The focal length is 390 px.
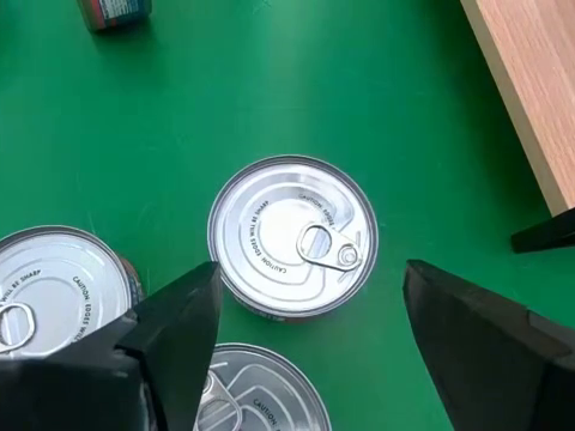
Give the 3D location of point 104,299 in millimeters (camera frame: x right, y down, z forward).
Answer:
(-86, 40, 180)

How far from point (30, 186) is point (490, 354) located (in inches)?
9.94

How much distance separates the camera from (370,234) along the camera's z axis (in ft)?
0.66

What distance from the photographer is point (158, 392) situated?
0.216 ft

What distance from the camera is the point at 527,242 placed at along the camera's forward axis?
0.23 m

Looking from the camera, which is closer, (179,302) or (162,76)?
(179,302)

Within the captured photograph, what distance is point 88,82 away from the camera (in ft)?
0.85

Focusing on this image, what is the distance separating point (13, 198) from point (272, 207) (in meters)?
0.16

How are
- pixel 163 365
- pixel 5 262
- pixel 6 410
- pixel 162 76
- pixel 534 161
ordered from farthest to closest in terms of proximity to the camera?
pixel 162 76, pixel 534 161, pixel 5 262, pixel 163 365, pixel 6 410

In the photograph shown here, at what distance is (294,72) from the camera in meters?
0.28

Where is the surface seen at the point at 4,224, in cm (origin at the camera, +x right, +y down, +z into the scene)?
(-16.5, 0.5, 21.9)

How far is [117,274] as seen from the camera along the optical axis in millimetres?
185

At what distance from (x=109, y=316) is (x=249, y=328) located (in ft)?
0.23

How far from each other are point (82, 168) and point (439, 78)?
9.83 inches

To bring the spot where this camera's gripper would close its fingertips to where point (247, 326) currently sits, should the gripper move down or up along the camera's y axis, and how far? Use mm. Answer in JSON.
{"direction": "down", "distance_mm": 41}

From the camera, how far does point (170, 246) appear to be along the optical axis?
222 millimetres

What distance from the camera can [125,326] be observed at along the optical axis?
0.225 ft

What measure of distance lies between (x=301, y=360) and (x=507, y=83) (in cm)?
19.6

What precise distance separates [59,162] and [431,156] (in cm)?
23.7

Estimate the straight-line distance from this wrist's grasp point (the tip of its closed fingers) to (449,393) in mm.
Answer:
43

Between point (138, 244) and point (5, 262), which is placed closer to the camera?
point (5, 262)

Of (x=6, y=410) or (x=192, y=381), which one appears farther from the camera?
(x=192, y=381)

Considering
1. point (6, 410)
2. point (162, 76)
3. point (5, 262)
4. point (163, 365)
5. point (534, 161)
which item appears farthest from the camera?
point (162, 76)

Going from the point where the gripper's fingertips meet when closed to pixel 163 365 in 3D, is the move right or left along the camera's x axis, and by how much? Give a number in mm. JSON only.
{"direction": "left", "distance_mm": 28}

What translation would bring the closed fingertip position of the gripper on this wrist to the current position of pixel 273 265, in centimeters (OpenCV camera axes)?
(-1.3, 0.6, 8.3)

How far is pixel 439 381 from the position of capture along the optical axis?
0.295ft

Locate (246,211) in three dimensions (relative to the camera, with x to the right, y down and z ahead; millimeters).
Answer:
(-21, -2, 199)
